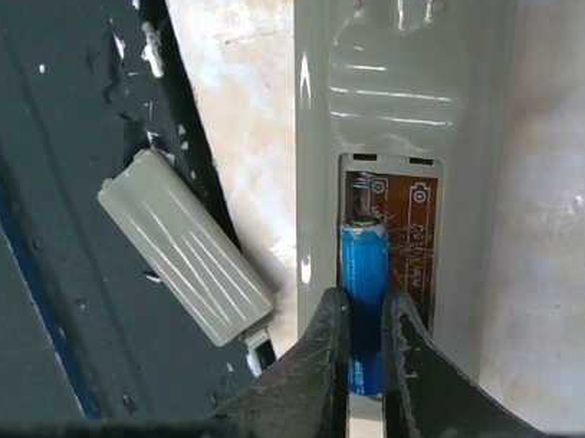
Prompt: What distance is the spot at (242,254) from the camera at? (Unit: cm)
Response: 17.7cm

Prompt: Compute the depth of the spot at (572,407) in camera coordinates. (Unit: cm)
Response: 16.8cm

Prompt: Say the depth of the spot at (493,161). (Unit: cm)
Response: 13.6cm

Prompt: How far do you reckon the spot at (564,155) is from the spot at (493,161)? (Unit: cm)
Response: 2.4cm

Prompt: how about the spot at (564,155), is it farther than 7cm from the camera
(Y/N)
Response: Y

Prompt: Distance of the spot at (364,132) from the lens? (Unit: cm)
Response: 13.6cm

